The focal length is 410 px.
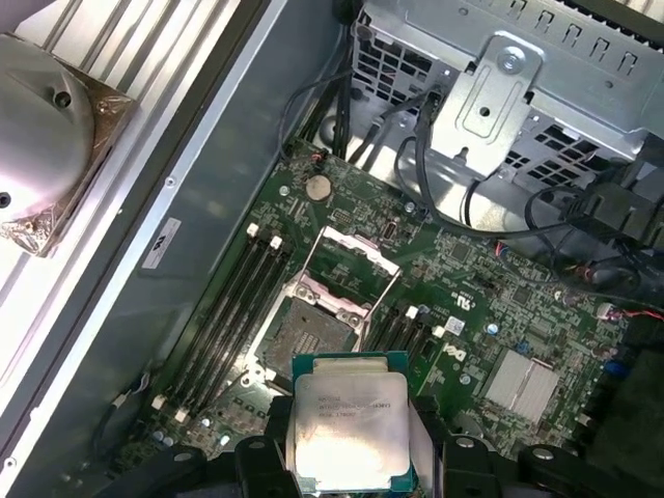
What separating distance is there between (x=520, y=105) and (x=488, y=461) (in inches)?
8.62

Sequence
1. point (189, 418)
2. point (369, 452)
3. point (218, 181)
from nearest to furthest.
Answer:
point (369, 452)
point (218, 181)
point (189, 418)

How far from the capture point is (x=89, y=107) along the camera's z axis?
0.35 m

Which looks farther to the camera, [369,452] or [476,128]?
[476,128]

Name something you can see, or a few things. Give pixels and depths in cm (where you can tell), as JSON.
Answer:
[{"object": "coin cell battery", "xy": [316, 187], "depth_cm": 32.5}, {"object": "cpu cover", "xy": [349, 242]}, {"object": "perforated metal drive cage", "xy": [498, 93], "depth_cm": 25.0}, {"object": "small finned heatsink", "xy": [524, 379], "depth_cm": 30.7}, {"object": "green motherboard", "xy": [467, 312], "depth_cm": 32.2}]

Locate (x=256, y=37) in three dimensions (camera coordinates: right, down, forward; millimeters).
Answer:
(-33, -97, 185)

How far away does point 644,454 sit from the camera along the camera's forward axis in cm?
25.0

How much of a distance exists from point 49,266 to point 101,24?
0.22 meters

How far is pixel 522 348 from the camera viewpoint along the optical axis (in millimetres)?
314

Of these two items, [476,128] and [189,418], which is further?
[189,418]

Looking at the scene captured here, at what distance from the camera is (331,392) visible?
0.509ft

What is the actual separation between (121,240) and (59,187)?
21.4cm

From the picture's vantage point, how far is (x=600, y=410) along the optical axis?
30.7 centimetres

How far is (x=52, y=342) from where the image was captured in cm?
17.6

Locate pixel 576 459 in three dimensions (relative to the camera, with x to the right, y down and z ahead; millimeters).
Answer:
(62, 52, 103)

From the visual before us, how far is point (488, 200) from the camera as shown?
0.34 m

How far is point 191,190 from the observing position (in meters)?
0.20

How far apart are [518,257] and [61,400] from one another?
31.0 cm
